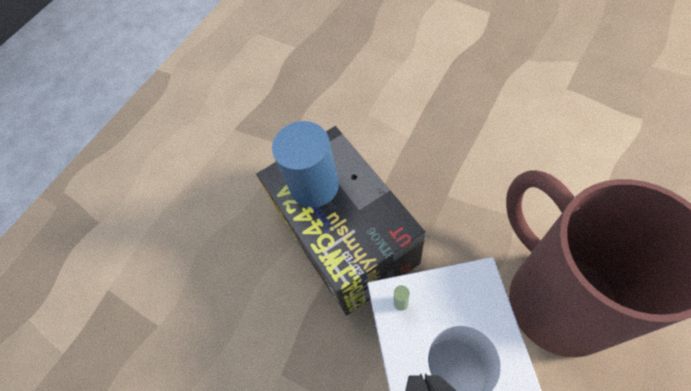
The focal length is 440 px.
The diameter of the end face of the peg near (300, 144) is 0.03 m.
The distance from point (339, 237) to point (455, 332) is 0.09 m.
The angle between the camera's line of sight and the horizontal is 62°.
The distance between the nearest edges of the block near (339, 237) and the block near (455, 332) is 0.01 m.
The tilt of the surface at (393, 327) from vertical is 90°.
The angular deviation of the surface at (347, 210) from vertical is 90°.
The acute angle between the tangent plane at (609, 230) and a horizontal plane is 90°.
